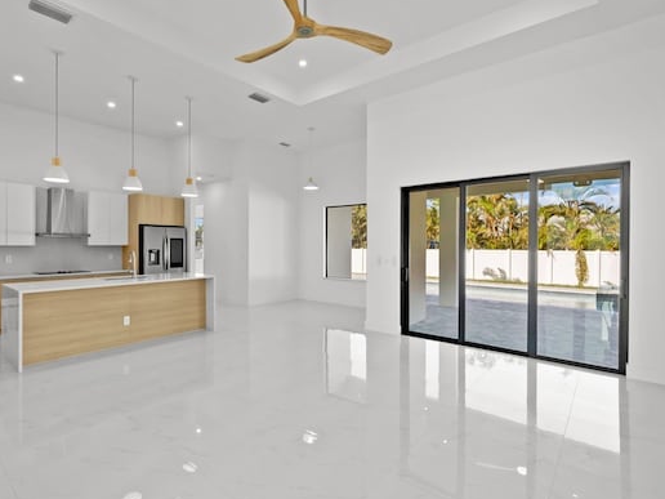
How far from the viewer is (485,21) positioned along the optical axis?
168 inches

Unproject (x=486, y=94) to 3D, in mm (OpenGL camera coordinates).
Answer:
(1858, 1878, -4989)

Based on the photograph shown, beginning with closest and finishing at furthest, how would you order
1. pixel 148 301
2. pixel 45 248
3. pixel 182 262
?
pixel 148 301, pixel 45 248, pixel 182 262

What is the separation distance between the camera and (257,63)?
5127mm

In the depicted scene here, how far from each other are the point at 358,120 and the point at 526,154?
9.78ft

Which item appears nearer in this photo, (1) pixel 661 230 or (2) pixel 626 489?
(2) pixel 626 489

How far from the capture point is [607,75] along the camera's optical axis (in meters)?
4.21

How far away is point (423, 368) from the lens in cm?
421

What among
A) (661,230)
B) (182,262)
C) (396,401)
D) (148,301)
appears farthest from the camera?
(182,262)

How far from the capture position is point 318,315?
7.21 meters

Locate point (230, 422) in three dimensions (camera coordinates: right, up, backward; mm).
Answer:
(-742, -1244, -2786)

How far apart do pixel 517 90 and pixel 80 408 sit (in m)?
5.43

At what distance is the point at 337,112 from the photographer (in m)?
6.41

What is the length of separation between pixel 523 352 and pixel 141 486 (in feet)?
13.9

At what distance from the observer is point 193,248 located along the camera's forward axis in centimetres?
790

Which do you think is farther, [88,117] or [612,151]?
[88,117]

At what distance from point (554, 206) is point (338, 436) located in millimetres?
3599

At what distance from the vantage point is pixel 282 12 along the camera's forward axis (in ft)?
13.3

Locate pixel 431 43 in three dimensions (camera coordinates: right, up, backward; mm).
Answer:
(1114, 2357, -4661)

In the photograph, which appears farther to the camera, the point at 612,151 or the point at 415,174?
the point at 415,174

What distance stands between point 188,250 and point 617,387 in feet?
22.7

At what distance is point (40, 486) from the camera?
6.46 ft

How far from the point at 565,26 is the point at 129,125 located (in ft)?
21.8
